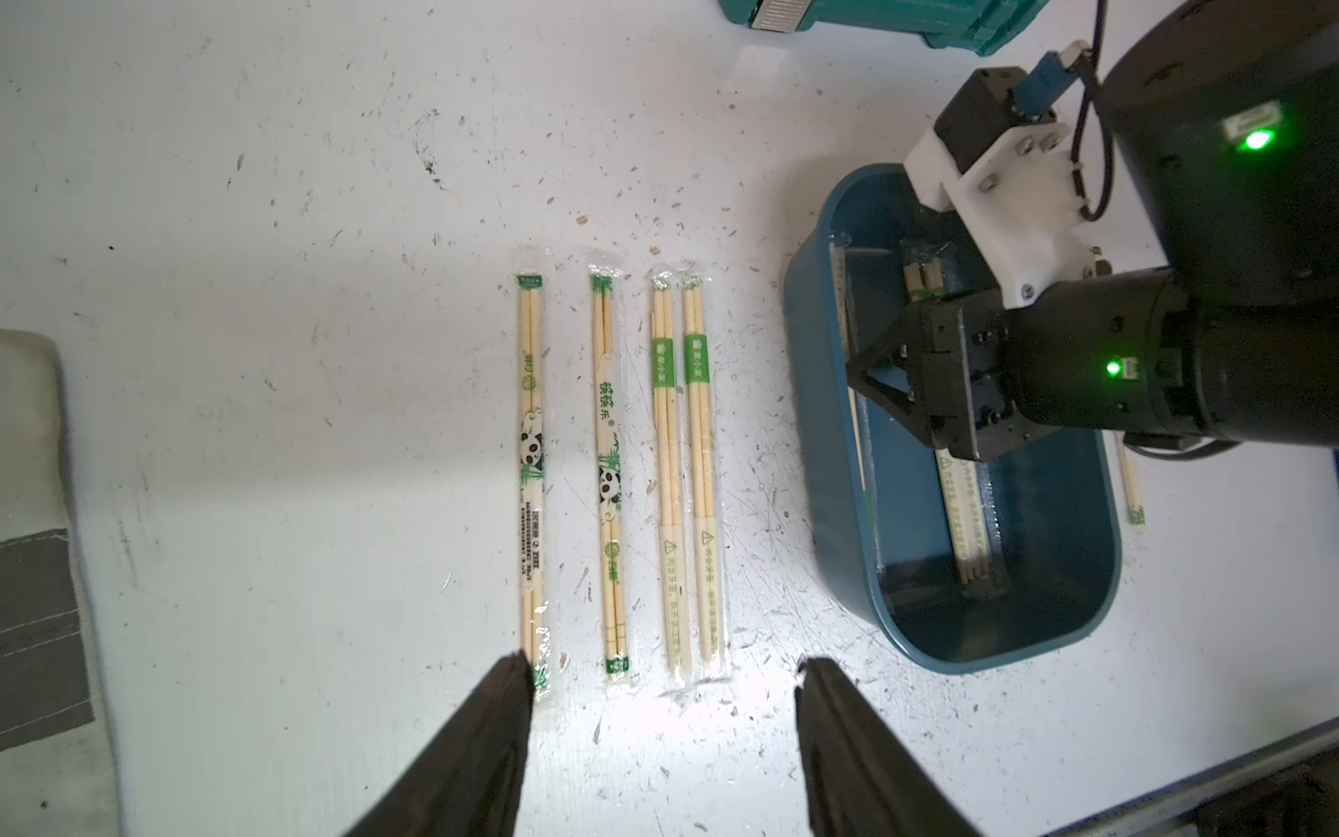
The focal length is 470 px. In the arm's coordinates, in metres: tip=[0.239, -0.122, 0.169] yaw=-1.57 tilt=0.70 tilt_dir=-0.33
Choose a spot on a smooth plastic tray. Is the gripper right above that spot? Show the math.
Smooth plastic tray: pixel (895, 582)
Spot straight below the gripper: (588, 577)
Error right in the image ≈ 0.186 m
Error up in the image ≈ -0.009 m
Image right, in the arm's axes = (cos(yaw), sin(yaw)) = (cos(-1.57), sin(-1.57)) = (0.001, -1.000)
Image up, in the arm's axes = (-sin(yaw), cos(yaw)) = (1.000, 0.001)
Move = error right × image right + error up × image up = 0.186 × (0.001, -1.000) + (-0.009) × (1.000, 0.001) = (-0.009, -0.186) m
Target = tip + move = (0.239, -0.122) + (-0.009, -0.186) = (0.230, -0.308) m
Length of the move = √((-0.009)² + (-0.186)²) = 0.186 m
Lined up (within 0.02 m)? 0.186 ≥ 0.02, so no
